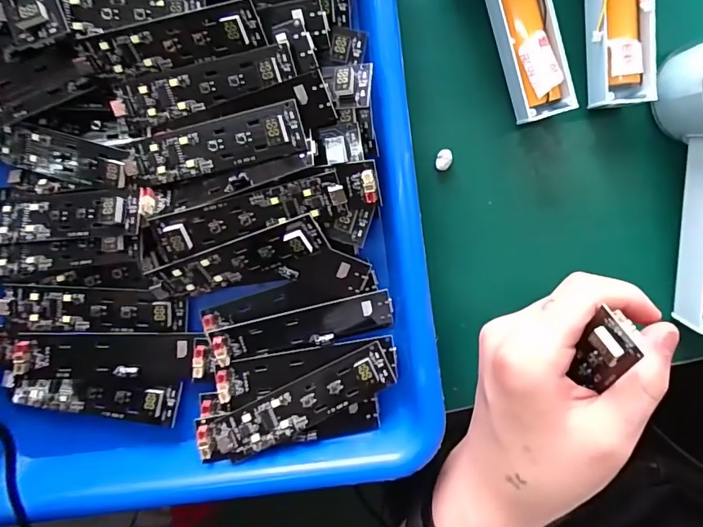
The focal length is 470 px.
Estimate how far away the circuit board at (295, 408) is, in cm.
24.3
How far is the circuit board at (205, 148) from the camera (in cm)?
22.6
